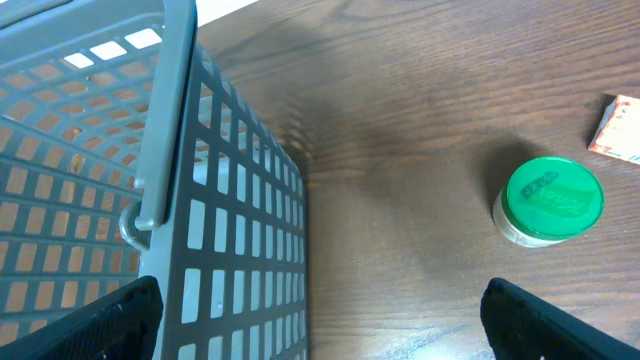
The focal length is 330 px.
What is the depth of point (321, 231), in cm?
39.5
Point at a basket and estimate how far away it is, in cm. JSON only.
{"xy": [147, 165], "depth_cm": 13.2}
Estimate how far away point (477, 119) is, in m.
0.37
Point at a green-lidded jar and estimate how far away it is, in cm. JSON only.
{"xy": [550, 201], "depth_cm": 24.9}
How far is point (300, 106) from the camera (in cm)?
45.6
